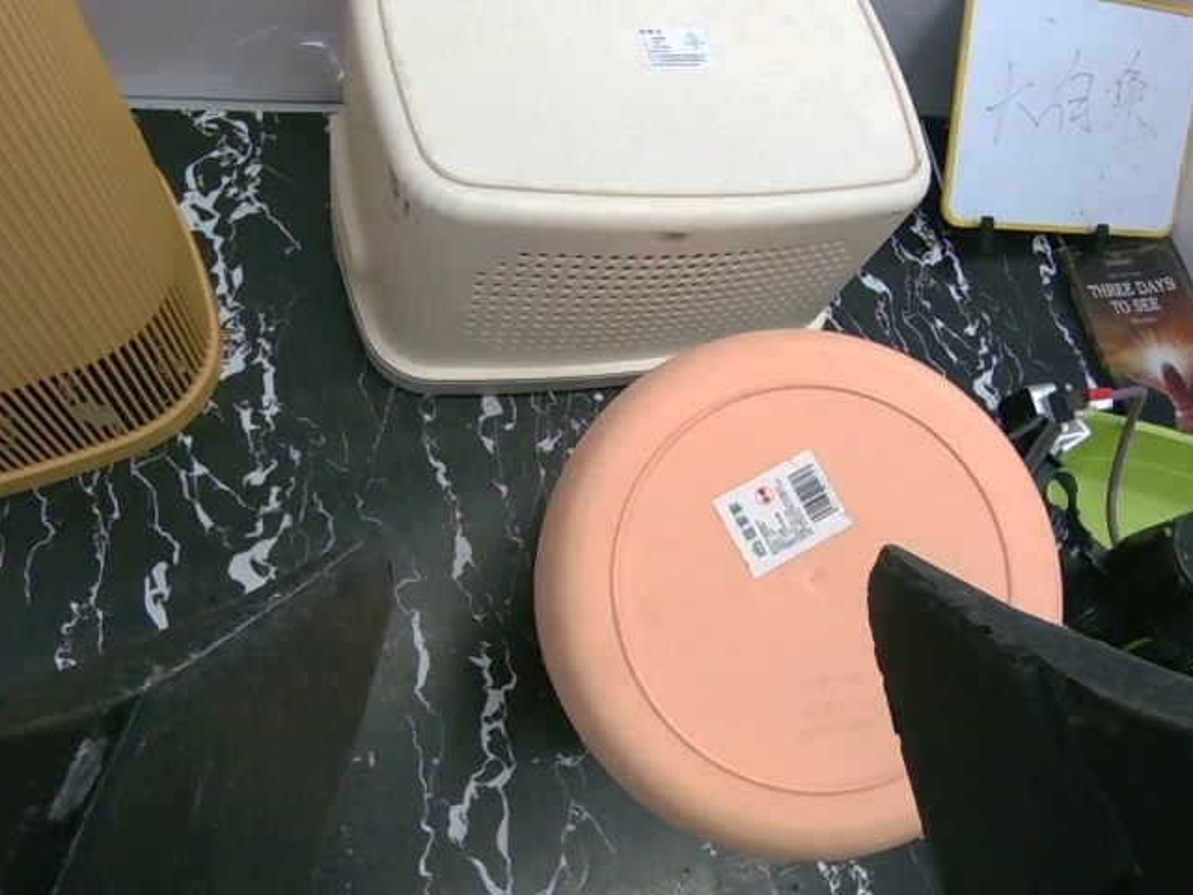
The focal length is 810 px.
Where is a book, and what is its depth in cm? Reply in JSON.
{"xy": [1130, 284], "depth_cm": 81.0}
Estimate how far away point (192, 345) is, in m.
0.477
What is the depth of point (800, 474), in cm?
30.2
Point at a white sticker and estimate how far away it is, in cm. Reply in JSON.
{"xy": [780, 511], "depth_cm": 29.8}
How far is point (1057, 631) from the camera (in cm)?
9.9
